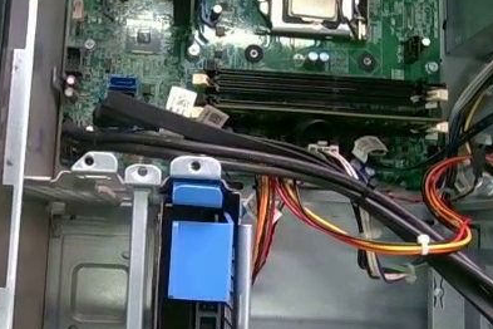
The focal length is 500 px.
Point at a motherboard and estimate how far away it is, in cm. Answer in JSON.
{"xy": [261, 4], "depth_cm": 32.3}
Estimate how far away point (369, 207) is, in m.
0.253
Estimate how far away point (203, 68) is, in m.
0.316
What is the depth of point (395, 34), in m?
0.328
